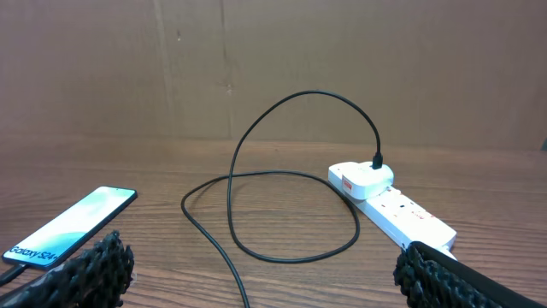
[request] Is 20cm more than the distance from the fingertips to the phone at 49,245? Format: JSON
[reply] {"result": false}
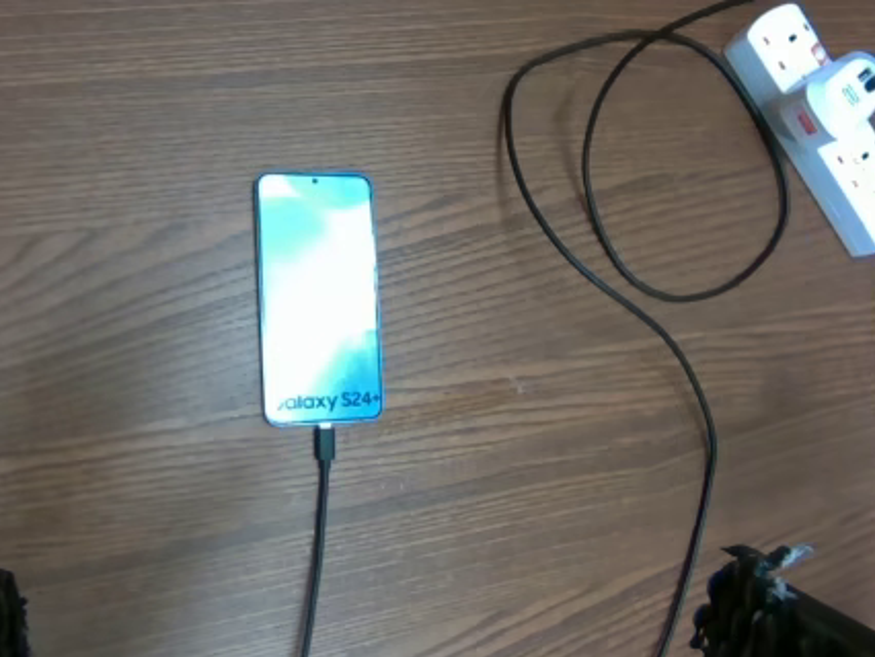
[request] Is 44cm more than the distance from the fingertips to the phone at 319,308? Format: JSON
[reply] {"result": true}
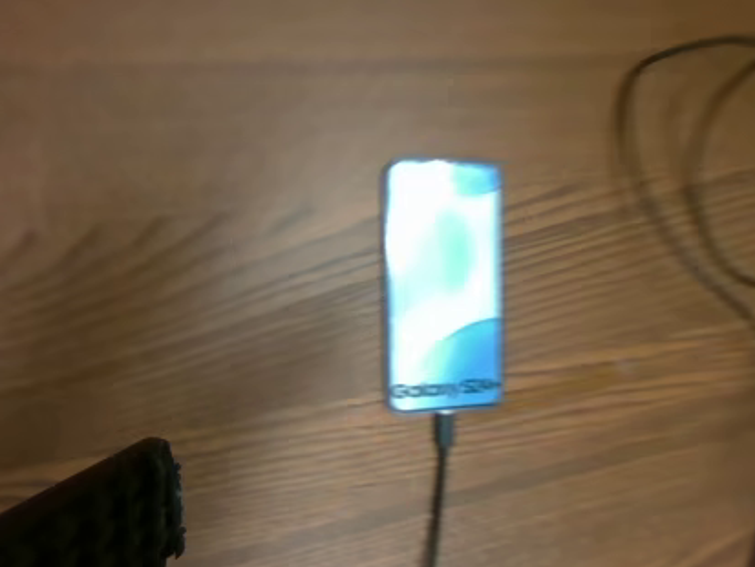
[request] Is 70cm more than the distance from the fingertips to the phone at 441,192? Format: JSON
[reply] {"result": true}
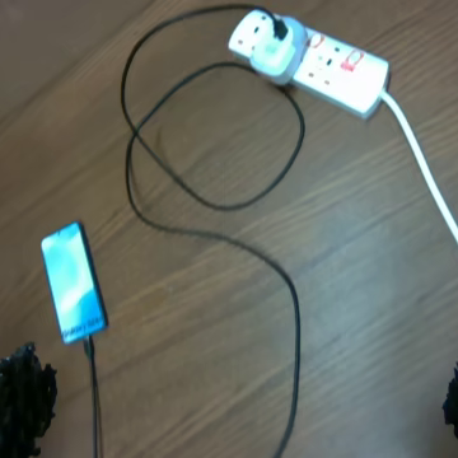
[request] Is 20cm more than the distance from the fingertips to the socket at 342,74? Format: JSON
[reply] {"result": false}
